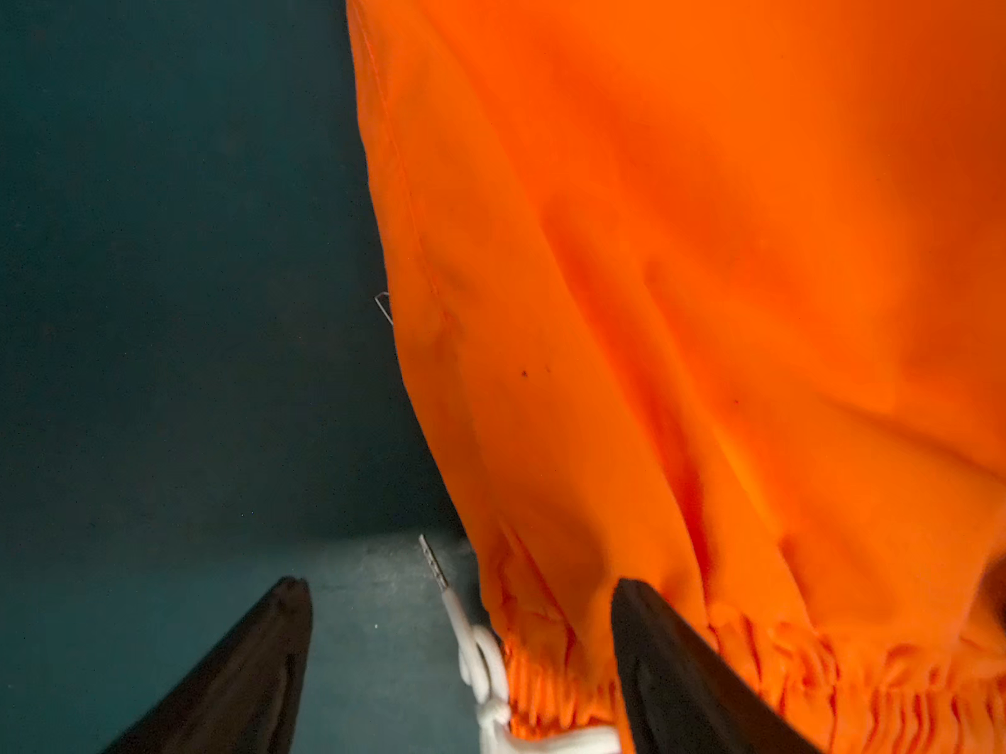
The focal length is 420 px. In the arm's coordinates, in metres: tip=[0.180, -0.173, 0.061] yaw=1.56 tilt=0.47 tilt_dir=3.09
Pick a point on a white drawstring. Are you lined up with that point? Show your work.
White drawstring: at (481, 658)
Where the gripper would land: (462, 539)
Offset right in the picture ≈ 0.006 m
Offset up in the picture ≈ -0.038 m
Picture right, in the arm's axes = (cos(yaw), sin(yaw)) = (cos(1.56), sin(1.56)) = (0.011, 1.000)
Picture up, in the arm's axes = (-sin(yaw), cos(yaw)) = (-1.000, 0.011)
Move = offset right × picture right + offset up × picture up = 0.006 × (0.011, 1.000) + (-0.038) × (-1.000, 0.011) = (0.038, 0.006) m
Target = tip + move = (0.180, -0.173) + (0.038, 0.006) = (0.218, -0.167) m
Distance to move = √(0.038² + 0.006²) = 0.038 m
Lined up (within 0.02 m)? 0.038 ≥ 0.02, so no
